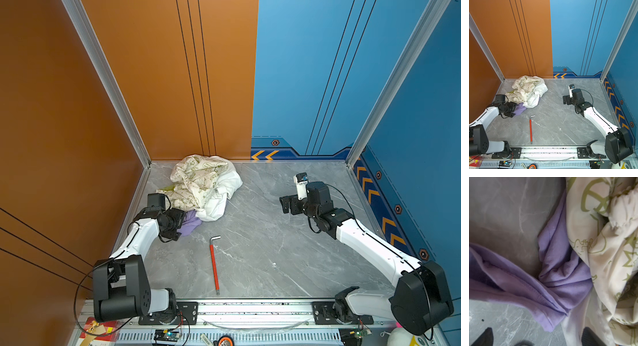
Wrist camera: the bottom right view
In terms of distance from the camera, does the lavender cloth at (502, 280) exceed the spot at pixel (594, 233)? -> no
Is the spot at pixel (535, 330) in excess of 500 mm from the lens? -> no
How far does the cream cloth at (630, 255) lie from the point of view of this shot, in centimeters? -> 12.4 cm
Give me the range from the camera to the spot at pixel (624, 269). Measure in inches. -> 5.0 in
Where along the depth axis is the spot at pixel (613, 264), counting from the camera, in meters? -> 0.126 m
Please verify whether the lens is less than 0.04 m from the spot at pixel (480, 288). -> no
